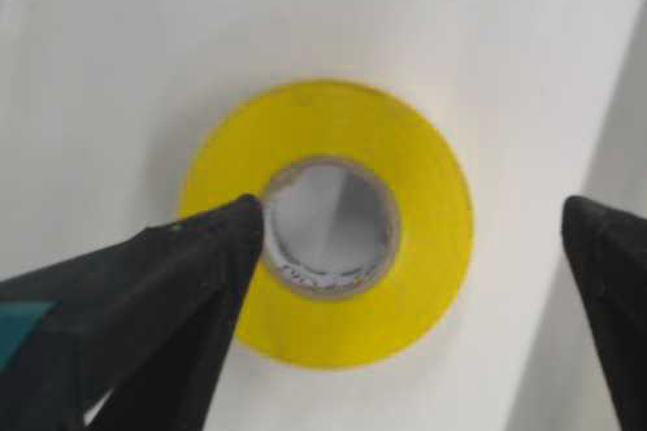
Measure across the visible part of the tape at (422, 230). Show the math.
Actual size ≈ 7.4 cm
Edges: (271, 88), (397, 352)
Apparent size = √((397 − 271)² + (352 − 88)²) = 293 px
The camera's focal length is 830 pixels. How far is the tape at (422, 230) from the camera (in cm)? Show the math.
Depth = focal length × actual size / apparent size = 830 × 7.4 / 293 = 21.0 cm
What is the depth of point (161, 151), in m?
0.226
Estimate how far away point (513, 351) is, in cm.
23.6
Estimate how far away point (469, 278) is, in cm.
23.3
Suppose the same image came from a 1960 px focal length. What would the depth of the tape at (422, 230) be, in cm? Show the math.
Depth = focal length × actual size / apparent size = 1960 × 7.4 / 293 = 49.5 cm
